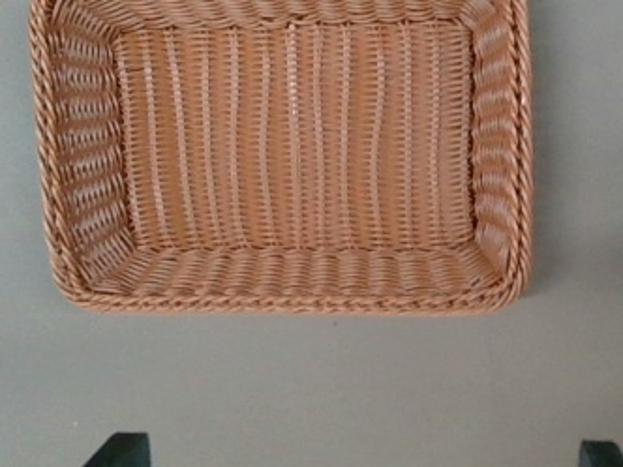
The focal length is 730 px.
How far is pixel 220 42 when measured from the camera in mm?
562

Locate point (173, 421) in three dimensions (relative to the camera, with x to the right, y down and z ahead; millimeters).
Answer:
(-110, 153, 620)

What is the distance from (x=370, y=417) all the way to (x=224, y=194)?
8.35 inches

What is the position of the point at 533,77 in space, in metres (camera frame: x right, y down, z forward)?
(0.165, -0.116, 0.522)

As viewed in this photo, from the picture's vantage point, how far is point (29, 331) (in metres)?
0.632

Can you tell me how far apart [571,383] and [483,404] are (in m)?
0.071

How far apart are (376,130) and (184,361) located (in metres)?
0.243

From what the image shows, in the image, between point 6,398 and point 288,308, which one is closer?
point 288,308

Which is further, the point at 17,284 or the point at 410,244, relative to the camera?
the point at 17,284

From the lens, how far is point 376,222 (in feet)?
1.838

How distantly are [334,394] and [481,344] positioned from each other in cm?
12.4

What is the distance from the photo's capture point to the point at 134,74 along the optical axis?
579mm

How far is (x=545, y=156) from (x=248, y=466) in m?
0.346

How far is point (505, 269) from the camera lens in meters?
0.495

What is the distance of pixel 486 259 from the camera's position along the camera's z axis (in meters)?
0.522

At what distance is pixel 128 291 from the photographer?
0.559m

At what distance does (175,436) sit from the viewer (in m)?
0.622

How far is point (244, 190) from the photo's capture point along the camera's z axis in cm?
57.7

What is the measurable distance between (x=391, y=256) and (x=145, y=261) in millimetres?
191

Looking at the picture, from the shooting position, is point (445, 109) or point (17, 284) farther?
point (17, 284)

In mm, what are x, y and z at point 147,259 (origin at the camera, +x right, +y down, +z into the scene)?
(-126, 20, 590)

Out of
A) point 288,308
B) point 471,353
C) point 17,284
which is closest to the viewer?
point 288,308

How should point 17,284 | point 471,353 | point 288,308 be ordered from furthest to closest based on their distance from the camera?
1. point 17,284
2. point 471,353
3. point 288,308
